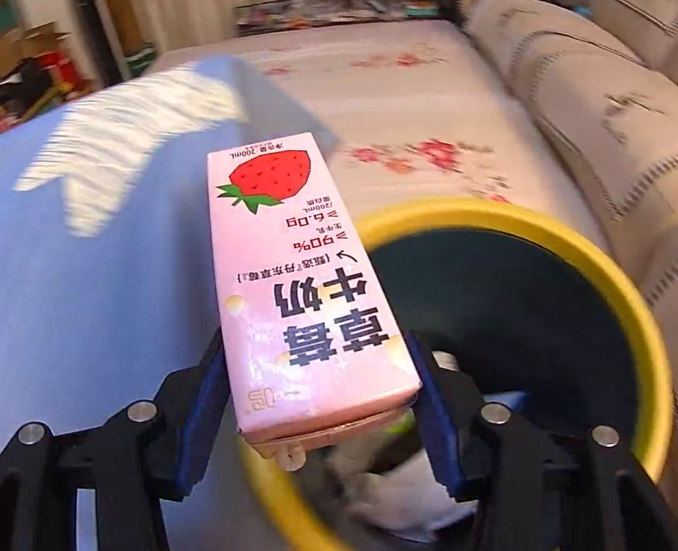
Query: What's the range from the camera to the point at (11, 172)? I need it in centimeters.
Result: It's about 25.6 cm away.
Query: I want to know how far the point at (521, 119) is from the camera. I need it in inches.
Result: The point at (521, 119) sits about 45.3 in away.
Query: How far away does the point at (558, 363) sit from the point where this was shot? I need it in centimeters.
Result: The depth is 25.3 cm.
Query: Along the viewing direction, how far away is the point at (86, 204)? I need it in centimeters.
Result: 21.8 cm from the camera.
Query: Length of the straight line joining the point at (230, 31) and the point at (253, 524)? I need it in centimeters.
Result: Around 286.0 cm, point to point.
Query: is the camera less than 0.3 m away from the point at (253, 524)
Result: yes
